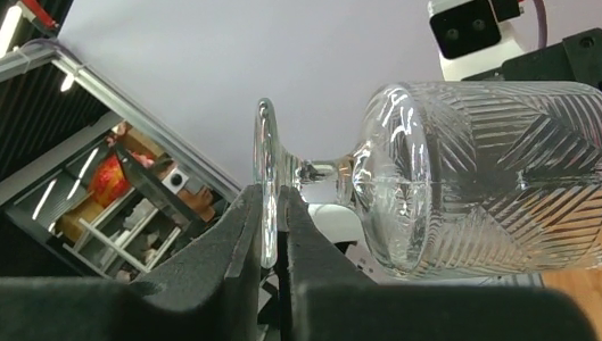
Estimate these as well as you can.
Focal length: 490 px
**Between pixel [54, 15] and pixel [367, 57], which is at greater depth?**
Of the pair pixel [54, 15] and pixel [367, 57], the one farther out is pixel [54, 15].

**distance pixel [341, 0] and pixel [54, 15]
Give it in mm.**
The real-world distance between pixel [341, 0] and pixel [54, 15] is approximately 2957 mm.

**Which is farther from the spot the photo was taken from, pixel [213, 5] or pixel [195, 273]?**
Between pixel [195, 273] and pixel [213, 5], the one that lies farther from the camera is pixel [213, 5].

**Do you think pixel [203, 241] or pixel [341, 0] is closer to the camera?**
Between pixel [203, 241] and pixel [341, 0], the one that comes first in depth is pixel [203, 241].

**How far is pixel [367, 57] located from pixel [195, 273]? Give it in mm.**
The vector from pixel [367, 57] to pixel [195, 273] has a length of 740 mm.

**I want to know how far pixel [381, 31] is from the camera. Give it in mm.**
The range from the camera to pixel [381, 31] is 756 mm.

